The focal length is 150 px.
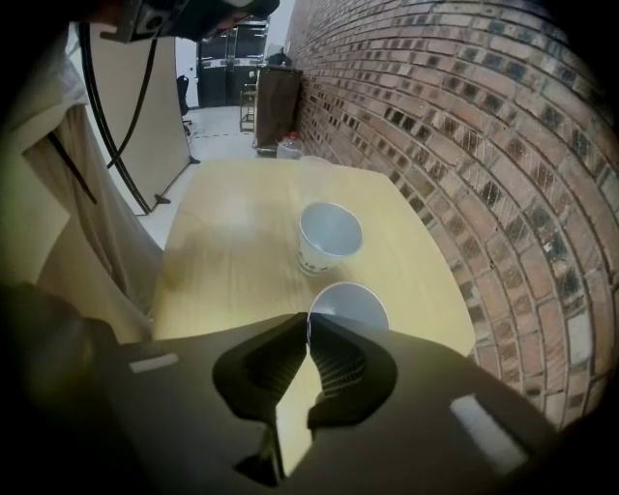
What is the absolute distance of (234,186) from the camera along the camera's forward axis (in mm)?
281

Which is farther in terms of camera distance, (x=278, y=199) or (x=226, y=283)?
(x=278, y=199)

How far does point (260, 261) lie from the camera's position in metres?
0.208

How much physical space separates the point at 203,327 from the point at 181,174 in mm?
1912

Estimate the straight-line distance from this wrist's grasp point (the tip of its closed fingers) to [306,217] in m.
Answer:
0.104

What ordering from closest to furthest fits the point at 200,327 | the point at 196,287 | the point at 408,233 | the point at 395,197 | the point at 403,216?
the point at 200,327, the point at 196,287, the point at 408,233, the point at 403,216, the point at 395,197

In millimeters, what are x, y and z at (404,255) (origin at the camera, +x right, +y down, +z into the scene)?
(207, 29, 285)

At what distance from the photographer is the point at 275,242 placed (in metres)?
0.232

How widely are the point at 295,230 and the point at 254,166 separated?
0.222 metres

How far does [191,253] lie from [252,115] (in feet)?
10.378

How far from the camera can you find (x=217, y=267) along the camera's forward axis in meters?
0.187

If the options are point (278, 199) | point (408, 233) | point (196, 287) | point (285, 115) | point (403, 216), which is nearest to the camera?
point (196, 287)

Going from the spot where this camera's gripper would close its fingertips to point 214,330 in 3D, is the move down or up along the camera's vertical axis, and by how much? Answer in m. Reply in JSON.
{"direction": "down", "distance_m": 0.055}

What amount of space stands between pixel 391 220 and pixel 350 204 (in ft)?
0.379

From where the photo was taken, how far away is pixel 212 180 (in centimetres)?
27.8

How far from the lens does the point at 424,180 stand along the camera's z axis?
13.93 inches

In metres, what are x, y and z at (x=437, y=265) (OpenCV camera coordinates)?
(0.323, 0.059, 0.298)

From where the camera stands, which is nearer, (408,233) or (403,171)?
(408,233)

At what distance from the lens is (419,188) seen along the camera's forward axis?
0.375 m

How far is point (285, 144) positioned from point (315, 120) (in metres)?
0.340

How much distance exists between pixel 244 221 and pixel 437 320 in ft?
1.366

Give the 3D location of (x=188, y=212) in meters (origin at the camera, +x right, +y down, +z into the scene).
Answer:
(-0.227, -0.056, 0.222)

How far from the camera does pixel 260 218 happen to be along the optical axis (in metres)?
0.252

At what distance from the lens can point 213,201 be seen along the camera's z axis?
248mm

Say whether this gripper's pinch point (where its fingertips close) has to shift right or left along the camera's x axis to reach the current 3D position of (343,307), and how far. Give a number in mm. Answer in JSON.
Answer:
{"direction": "right", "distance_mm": 42}

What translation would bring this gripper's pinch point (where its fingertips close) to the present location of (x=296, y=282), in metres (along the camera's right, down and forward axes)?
(-0.012, 0.005, 0.096)

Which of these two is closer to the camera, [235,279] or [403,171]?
[235,279]
